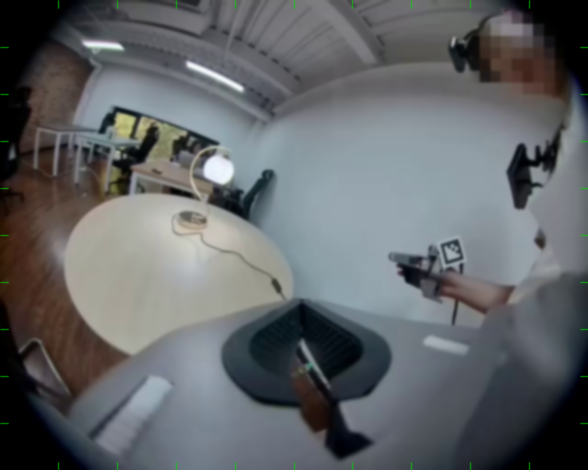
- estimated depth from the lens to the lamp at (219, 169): 0.510 metres
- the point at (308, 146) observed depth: 1.388 metres
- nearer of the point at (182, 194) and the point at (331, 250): The point at (331, 250)
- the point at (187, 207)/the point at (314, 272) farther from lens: The point at (314, 272)
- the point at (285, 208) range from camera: 1.443 metres
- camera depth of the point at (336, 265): 0.887 metres
